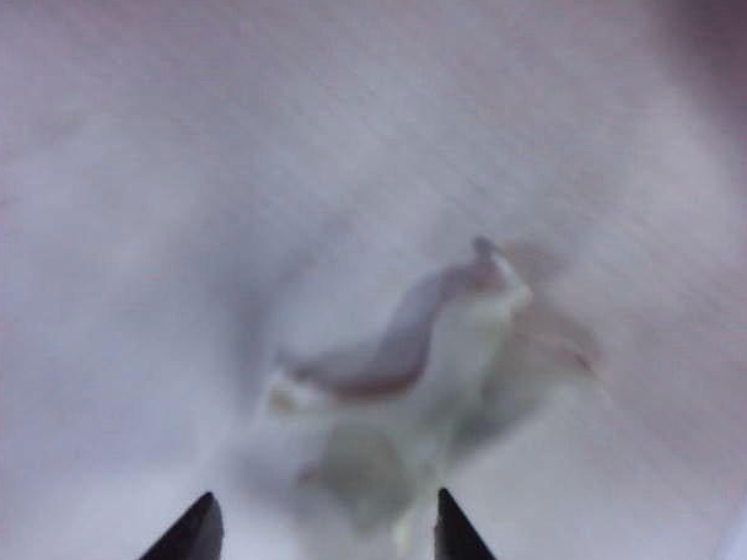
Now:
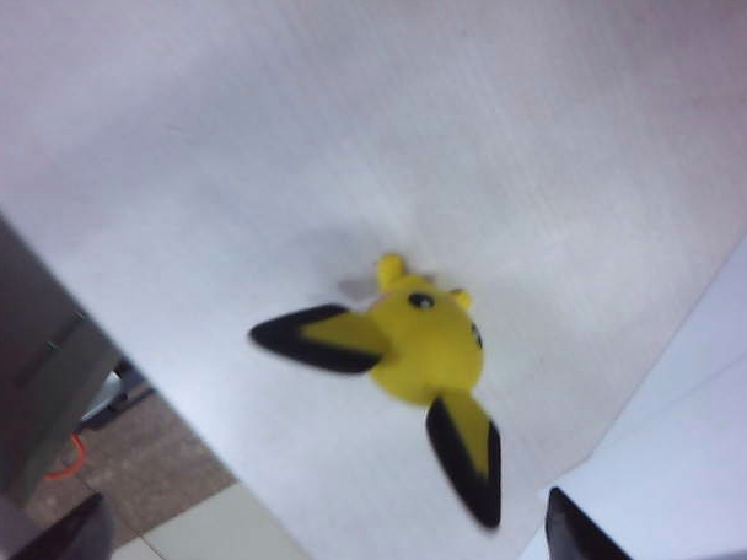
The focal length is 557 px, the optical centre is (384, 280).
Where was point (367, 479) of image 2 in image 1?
out of view
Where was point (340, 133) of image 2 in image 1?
[180, 495]
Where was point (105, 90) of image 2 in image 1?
out of view
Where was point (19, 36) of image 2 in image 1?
out of view
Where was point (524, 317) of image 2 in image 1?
out of view
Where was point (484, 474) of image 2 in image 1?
out of view
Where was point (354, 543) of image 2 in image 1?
out of view
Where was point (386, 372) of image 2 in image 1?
out of view
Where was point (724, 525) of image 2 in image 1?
out of view
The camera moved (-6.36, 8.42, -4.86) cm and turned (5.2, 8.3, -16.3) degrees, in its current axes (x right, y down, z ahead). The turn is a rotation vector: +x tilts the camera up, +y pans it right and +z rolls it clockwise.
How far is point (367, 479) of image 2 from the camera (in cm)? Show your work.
In image 1: out of view, so can't triangulate
Depth ≈ 20.3 cm
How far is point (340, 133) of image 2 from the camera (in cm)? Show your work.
In image 1: (180, 495)
Lens distortion: small
With the camera's turn undone = (180, 495) rotated by (-5.2, -8.3, 16.3) degrees = (6, 487)
Shift in y = 487 − 133 = 354 px
Pixels from centre = 487 − 280 = 207 px
Depth = (focal length × move down − pixels from centre × move ahead) / shift = (557 × 8.42 − 207 × (-4.86)) / 354 = (4689.94 − (-1006.02)) / 354 = 5695.96 / 354 = 16.1 cm
